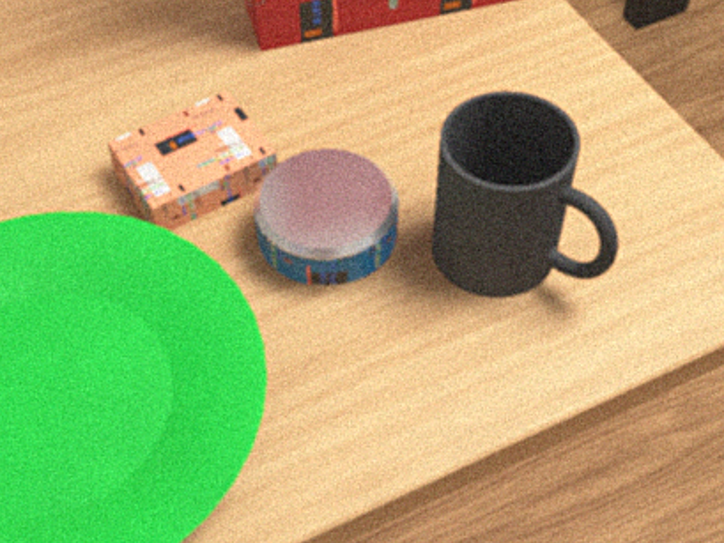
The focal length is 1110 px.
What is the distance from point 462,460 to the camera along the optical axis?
1.903 ft

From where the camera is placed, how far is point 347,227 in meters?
0.632

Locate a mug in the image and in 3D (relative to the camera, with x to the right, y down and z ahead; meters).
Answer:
[508,221], at (0.077, -0.026, 0.591)

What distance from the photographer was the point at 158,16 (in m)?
0.800

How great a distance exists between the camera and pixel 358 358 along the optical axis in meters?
0.619

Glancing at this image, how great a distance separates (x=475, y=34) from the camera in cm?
78.4

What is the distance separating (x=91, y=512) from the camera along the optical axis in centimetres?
55.4

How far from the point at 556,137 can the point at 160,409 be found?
0.862 ft

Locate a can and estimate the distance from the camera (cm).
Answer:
[326,216], 63.7 cm

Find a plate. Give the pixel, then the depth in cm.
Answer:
(36, 409), 59.4 cm

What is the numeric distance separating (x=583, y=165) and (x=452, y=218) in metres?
0.137

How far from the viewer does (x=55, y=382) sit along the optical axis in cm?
60.5

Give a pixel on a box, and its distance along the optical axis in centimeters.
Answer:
[192,161], 67.5 centimeters

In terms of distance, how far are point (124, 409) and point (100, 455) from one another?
0.098 feet

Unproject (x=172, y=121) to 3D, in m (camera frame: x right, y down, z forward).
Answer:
(-0.119, -0.095, 0.696)

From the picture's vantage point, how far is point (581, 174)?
70.3cm

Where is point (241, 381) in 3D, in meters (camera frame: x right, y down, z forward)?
(-0.065, 0.059, 0.593)
